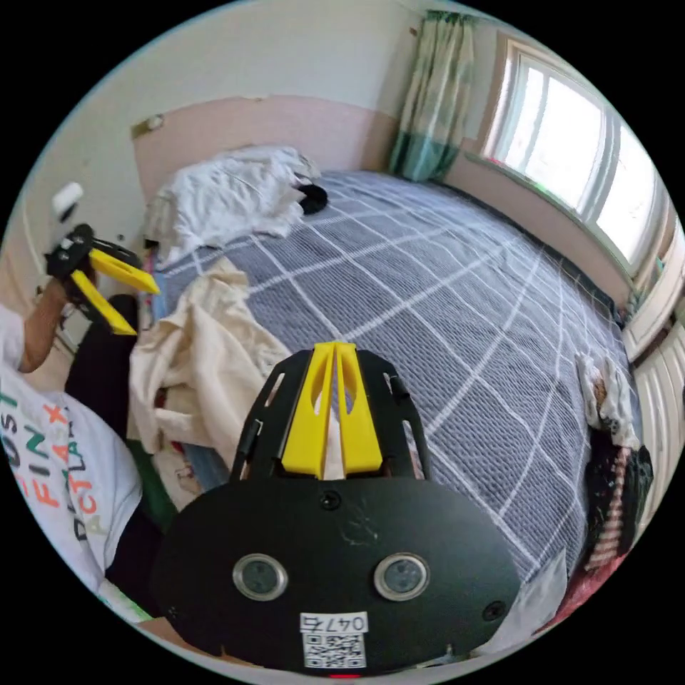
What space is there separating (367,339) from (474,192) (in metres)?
1.82

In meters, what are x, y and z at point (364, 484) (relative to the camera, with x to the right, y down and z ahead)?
(0.006, 0.039, 0.048)

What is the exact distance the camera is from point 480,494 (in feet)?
0.65

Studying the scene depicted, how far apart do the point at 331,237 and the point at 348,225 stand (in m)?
0.10

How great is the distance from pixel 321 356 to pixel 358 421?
45mm

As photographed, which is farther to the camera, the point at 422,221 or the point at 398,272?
the point at 422,221

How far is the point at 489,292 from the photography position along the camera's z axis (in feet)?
1.55

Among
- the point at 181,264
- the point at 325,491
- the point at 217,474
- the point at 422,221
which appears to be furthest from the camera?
the point at 422,221

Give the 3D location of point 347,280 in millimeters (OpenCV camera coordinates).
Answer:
(5, -137, 404)

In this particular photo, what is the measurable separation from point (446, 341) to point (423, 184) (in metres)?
1.64

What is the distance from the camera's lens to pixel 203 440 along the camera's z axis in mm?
199

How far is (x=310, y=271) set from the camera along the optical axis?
0.40 meters

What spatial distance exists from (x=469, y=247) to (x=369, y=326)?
60.4 centimetres

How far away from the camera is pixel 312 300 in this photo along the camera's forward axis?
0.36 metres

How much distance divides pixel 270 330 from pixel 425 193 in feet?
4.54

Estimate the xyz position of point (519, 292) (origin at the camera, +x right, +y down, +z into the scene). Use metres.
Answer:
(0.596, -0.185, 0.512)

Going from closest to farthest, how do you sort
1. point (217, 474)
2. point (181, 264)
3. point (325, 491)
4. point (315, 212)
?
point (325, 491) < point (217, 474) < point (181, 264) < point (315, 212)

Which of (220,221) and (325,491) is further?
(220,221)

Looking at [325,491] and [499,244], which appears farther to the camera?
[499,244]

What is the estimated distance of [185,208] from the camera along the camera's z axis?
0.36 m

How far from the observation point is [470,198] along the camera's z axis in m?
1.21

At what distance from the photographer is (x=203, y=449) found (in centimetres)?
19.8

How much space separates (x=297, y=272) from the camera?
15.68 inches
